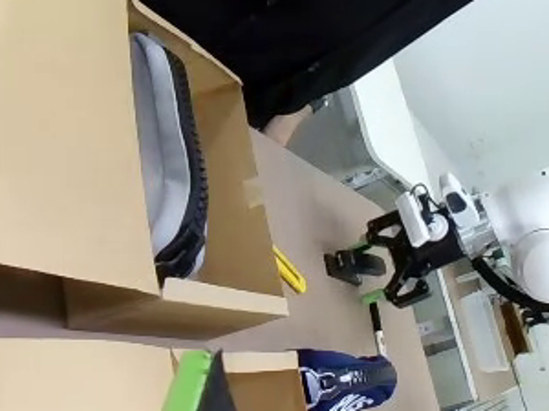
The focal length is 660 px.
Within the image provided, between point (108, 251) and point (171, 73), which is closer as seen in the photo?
point (108, 251)

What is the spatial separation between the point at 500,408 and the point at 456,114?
66.54 inches

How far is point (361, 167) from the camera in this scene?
5.353ft

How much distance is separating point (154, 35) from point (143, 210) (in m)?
0.195

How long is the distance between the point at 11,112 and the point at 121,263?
11.1 cm

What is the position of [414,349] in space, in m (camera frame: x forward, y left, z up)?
(1.179, -0.251, -0.266)

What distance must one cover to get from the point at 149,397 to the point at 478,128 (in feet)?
11.801

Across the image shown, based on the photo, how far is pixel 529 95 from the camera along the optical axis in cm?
345.7

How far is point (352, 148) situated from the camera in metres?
1.752

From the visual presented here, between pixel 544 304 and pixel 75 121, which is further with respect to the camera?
pixel 544 304

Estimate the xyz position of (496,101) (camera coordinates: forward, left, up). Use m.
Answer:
(3.485, -1.215, 0.577)

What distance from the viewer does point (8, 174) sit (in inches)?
12.95

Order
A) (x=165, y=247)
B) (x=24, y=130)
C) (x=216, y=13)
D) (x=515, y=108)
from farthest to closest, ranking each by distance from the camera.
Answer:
(x=515, y=108) > (x=216, y=13) > (x=165, y=247) > (x=24, y=130)

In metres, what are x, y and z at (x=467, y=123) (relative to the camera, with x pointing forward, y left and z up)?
(3.645, -1.090, 0.469)

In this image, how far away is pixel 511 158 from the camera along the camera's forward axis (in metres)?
3.741

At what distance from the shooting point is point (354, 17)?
777 mm

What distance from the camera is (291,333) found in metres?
0.765

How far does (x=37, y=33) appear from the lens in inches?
14.99

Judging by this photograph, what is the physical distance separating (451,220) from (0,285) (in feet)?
2.115

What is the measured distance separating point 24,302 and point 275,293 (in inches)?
9.14

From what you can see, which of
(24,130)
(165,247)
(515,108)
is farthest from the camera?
(515,108)

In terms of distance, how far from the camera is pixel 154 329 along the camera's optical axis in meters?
0.519
